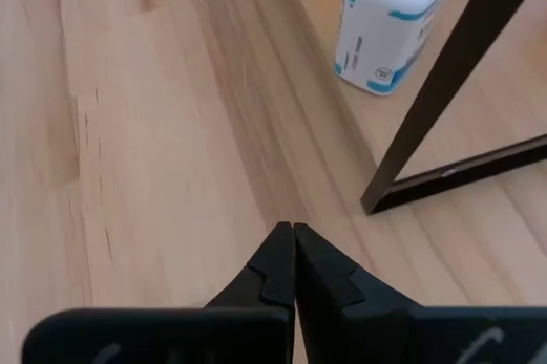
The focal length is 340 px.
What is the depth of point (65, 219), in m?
0.226
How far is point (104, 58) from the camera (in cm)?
27.7
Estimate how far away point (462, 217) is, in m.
0.201
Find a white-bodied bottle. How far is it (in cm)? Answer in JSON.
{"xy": [382, 34], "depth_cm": 14.7}
